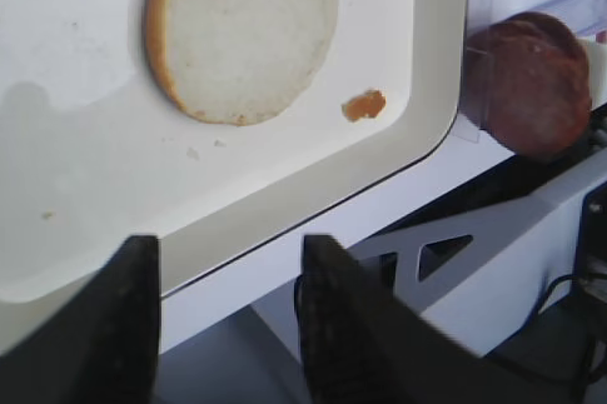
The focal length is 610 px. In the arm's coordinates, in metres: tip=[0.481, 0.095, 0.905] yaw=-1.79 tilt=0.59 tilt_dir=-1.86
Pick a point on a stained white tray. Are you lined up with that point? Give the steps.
Stained white tray: at (53, 116)
Spot straight below the gripper: (29, 99)
Gap right in the image ~ 0.007 m
Gap up in the image ~ -0.009 m
Image right, in the arm's axes = (cos(yaw), sin(yaw)) = (cos(-1.79), sin(-1.79)) = (-0.217, -0.976)
Image up, in the arm's axes = (-sin(yaw), cos(yaw)) = (0.976, -0.217)
Move = gap right * image right + gap up * image up = 0.007 * (-0.217, -0.976) + (-0.009) * (0.976, -0.217) = (-0.010, -0.005) m
New position = tip + move = (0.481, 0.095) + (-0.010, -0.005) = (0.471, 0.090) m
Length of the move = sqrt((-0.010)**2 + (-0.005)**2) = 0.011 m
Lined up (within 0.02 m)? 0.011 < 0.02, so yes
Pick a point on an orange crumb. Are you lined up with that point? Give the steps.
Orange crumb: at (364, 105)
Spot straight below the gripper: (29, 99)
Gap right in the image ~ 0.164 m
Gap up in the image ~ -0.036 m
Image right, in the arm's axes = (cos(yaw), sin(yaw)) = (cos(-1.79), sin(-1.79)) = (-0.217, -0.976)
Image up, in the arm's axes = (-sin(yaw), cos(yaw)) = (0.976, -0.217)
Move = gap right * image right + gap up * image up = 0.164 * (-0.217, -0.976) + (-0.036) * (0.976, -0.217) = (-0.071, -0.152) m
New position = tip + move = (0.481, 0.095) + (-0.071, -0.152) = (0.410, -0.057) m
Length of the move = sqrt((-0.071)**2 + (-0.152)**2) = 0.168 m
Lined up (within 0.02 m)? 0.168 >= 0.02, so no
